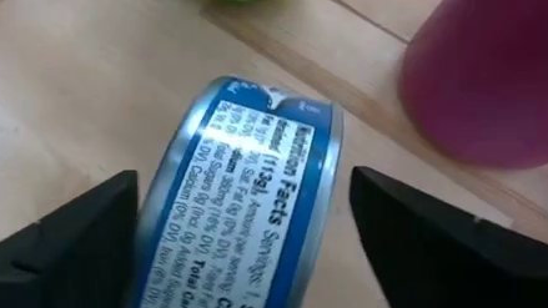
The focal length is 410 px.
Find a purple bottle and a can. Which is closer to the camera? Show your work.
Purple bottle: at (509, 75), depth ≈ 11.5 cm
Can: at (237, 201), depth ≈ 7.6 cm
Depths: 7.6 < 11.5
Answer: can
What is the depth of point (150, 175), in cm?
16.5
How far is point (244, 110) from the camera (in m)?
0.09
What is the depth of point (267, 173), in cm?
7.8
